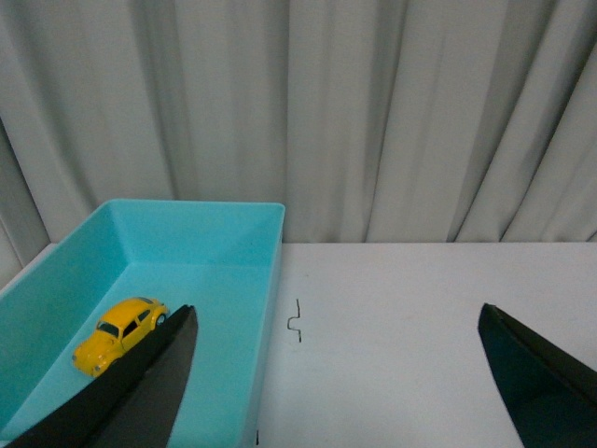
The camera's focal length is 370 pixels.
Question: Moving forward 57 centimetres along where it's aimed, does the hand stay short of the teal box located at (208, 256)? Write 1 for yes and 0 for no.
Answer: 0

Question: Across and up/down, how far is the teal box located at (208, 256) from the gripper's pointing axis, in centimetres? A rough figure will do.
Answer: 14 centimetres to the left, 23 centimetres down

